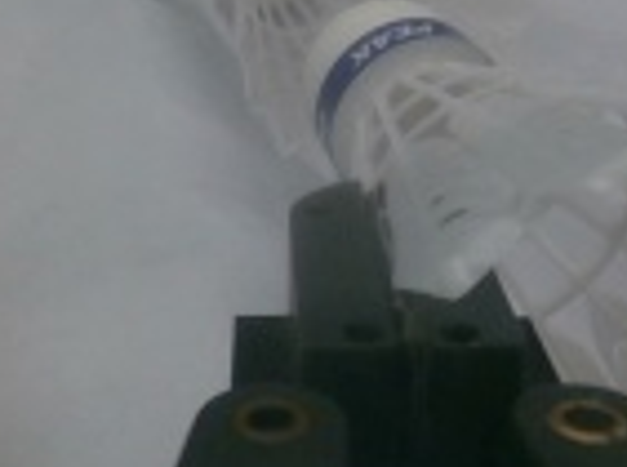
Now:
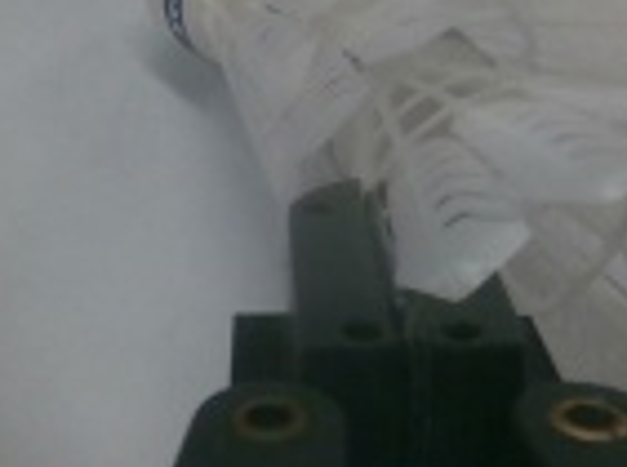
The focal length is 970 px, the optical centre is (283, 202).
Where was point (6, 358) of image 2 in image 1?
[35, 137]
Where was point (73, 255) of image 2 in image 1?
[75, 79]
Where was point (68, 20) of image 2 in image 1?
out of view
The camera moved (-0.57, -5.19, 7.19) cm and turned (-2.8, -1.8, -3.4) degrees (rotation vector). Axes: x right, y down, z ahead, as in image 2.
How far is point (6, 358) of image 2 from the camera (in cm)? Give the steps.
Match in image 1: (35, 137)
Lens distortion: small
With the camera's turn undone = (35, 137) rotated by (2.8, 1.8, 3.4) degrees = (72, 76)
Disparity in y = 76 − 358 = -282 px
Pixels from centre = 76 − 202 = -126 px
Depth = (focal length × move down − pixels from centre × move ahead) / disparity = (970 × (-5.19) − (-126) × 7.19) / (-282) = (-5034.3 − (-905.94)) / (-282) = -4128.36 / (-282) = 14.6 cm
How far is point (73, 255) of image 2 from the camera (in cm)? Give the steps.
Match in image 1: (75, 79)
Lens distortion: small
With the camera's turn undone = (75, 79) rotated by (2.8, 1.8, 3.4) degrees = (114, 20)
Disparity in y = 20 − 255 = -235 px
Pixels from centre = 20 − 202 = -182 px
Depth = (focal length × move down − pixels from centre × move ahead) / disparity = (970 × (-5.19) − (-182) × 7.19) / (-235) = (-5034.3 − (-1308.58)) / (-235) = -3725.72 / (-235) = 15.9 cm
